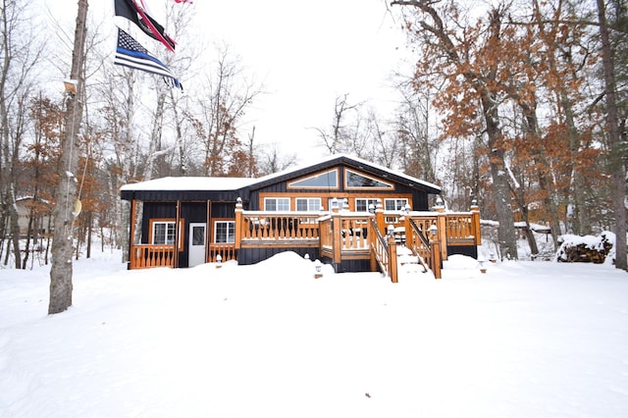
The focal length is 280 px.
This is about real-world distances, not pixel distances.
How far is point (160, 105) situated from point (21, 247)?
1740 centimetres

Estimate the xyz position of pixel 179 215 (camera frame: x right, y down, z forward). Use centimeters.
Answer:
(-560, 26, 1159)

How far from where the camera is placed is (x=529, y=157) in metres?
11.1

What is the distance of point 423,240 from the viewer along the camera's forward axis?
23.2 feet

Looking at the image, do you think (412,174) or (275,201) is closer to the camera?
(275,201)

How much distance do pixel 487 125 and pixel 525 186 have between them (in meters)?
16.6

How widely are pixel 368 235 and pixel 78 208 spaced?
6.25m

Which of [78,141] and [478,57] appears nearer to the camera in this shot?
[78,141]

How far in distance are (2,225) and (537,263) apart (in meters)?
24.0

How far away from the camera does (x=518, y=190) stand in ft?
63.8

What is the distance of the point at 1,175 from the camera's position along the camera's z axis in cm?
1362

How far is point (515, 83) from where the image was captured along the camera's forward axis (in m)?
10.9

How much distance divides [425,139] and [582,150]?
38.4 feet

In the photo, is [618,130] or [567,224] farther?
[567,224]

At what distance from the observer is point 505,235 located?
11.2 m

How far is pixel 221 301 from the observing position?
5.16 meters

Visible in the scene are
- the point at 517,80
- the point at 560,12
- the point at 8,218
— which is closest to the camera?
the point at 560,12

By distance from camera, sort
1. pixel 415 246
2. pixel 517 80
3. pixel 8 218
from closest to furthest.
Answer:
pixel 415 246
pixel 517 80
pixel 8 218

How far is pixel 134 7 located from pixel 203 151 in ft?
53.9

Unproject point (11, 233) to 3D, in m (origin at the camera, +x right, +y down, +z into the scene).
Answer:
(-15.08, 1.20, 13.90)

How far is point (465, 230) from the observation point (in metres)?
9.14

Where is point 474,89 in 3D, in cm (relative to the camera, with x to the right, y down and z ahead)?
(654, -486, 1137)

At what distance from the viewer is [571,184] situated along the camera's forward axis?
43.6 ft
